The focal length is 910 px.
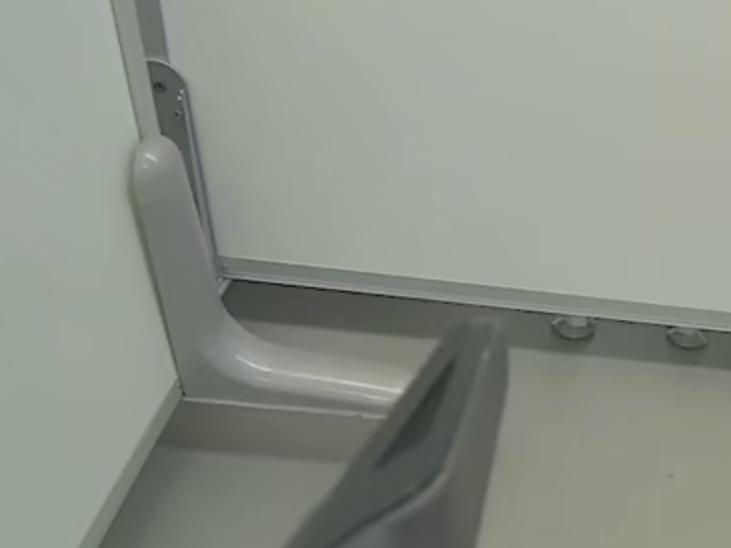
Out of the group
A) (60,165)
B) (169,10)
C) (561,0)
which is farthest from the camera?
(169,10)

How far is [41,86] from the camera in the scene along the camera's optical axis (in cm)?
45.9

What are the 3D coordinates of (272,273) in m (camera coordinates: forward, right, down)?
(0.747, -0.065, -0.001)

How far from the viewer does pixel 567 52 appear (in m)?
0.582

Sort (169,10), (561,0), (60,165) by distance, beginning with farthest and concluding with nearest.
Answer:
(169,10) > (561,0) > (60,165)

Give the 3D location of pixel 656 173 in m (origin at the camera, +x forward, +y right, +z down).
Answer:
(0.617, 0.202, -0.074)

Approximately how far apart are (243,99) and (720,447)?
0.434 m

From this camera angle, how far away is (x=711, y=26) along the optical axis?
0.545 meters

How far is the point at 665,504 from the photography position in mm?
630

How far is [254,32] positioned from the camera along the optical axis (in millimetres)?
628

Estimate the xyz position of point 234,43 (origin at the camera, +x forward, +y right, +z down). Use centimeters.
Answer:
(63.7, -7.9, -15.0)

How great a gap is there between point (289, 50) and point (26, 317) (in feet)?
0.826

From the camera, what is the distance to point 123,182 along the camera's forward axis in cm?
54.3

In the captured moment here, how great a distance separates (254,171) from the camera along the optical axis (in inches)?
27.35

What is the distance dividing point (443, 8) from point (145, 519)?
392mm

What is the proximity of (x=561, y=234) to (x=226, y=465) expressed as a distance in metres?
0.293

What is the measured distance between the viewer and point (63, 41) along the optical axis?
471mm

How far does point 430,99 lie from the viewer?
2.055ft

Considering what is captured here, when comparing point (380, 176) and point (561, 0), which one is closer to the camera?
point (561, 0)

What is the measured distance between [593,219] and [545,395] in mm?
161

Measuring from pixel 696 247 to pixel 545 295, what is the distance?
0.418 feet

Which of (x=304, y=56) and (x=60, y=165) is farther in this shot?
(x=304, y=56)
